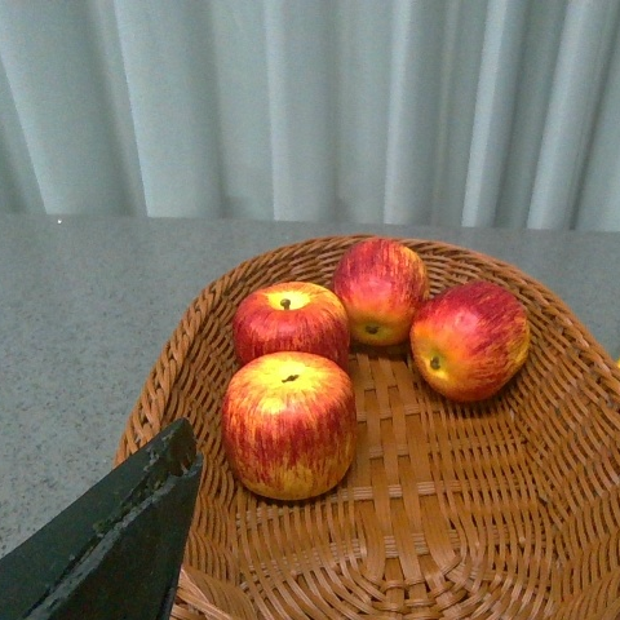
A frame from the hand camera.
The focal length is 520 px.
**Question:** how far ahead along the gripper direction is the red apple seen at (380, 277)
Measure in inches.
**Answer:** roughly 9.2 inches

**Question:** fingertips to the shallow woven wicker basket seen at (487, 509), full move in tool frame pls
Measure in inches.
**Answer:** right by 2.2 inches; down by 5.6 inches; forward by 3.8 inches

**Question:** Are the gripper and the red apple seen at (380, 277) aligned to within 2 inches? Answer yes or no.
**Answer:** no

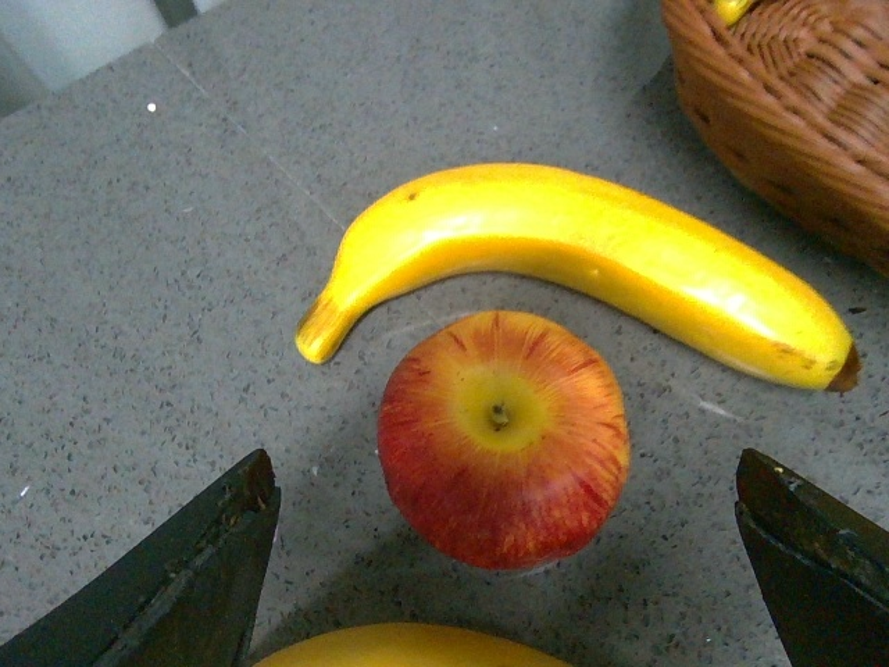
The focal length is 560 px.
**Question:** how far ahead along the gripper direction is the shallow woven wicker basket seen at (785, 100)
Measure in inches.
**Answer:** roughly 4.5 inches

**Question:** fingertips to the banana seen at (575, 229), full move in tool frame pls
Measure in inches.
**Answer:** right by 1.5 inches; up by 0.2 inches; forward by 4.3 inches

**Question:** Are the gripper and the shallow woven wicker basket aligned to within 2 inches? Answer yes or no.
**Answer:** no

